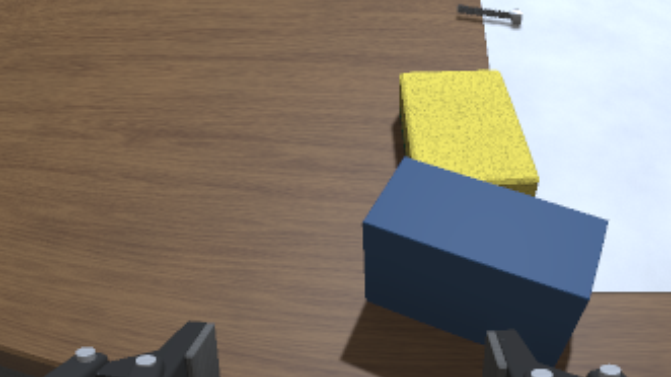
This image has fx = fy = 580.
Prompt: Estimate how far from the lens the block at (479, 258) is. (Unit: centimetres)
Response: 21.0 centimetres

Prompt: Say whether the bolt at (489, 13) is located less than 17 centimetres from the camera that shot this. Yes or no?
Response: No

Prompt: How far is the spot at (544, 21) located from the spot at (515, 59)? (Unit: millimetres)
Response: 69 millimetres

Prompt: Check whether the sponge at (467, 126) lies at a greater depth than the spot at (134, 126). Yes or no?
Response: No

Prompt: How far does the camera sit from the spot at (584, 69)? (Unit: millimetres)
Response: 384 millimetres

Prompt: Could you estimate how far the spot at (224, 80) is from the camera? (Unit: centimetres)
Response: 39.9 centimetres

